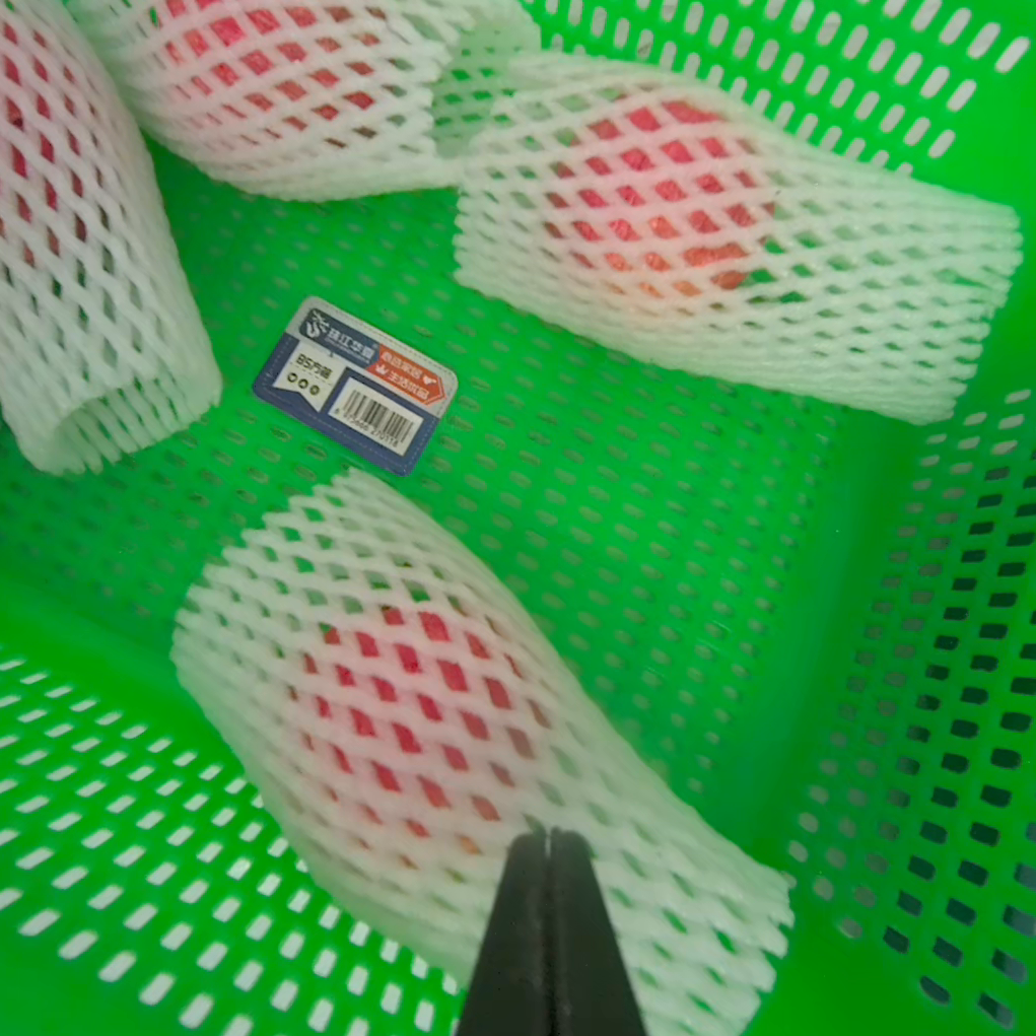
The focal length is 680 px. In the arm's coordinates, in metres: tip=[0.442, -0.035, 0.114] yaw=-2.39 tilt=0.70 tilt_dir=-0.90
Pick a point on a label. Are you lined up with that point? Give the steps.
Label: at (345, 375)
Spot straight below the gripper: (538, 822)
Error right in the picture ≈ -0.055 m
Error up in the picture ≈ 0.106 m
Picture right, in the arm's axes = (cos(yaw), sin(yaw)) = (cos(-2.39), sin(-2.39)) = (-0.731, -0.683)
Picture up, in the arm's axes = (-sin(yaw), cos(yaw)) = (0.683, -0.731)
Move = error right * picture right + error up * picture up = -0.055 * (-0.731, -0.683) + 0.106 * (0.683, -0.731) = (0.113, -0.040) m
New position = tip + move = (0.442, -0.035) + (0.113, -0.040) = (0.555, -0.075) m
Length of the move = sqrt(0.113^2 + (-0.040)^2) = 0.120 m
Lined up (within 0.02 m)? 0.120 >= 0.02, so no
